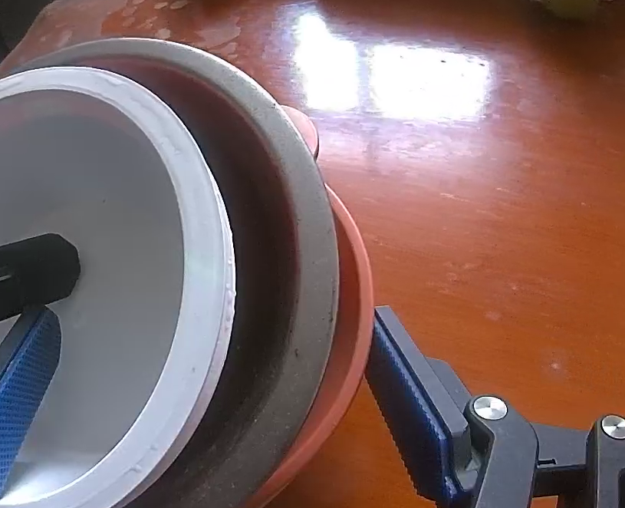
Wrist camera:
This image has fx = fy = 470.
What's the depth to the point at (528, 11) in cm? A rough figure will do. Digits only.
25

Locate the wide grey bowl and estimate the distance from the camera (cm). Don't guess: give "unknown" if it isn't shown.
(297, 197), 9 cm

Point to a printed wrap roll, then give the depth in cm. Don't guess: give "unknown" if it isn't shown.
unknown

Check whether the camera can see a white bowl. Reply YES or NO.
YES

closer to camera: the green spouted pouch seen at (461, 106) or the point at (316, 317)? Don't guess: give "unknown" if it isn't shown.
unknown

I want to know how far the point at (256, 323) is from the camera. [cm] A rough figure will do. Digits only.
9

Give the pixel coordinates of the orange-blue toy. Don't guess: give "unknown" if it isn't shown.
unknown

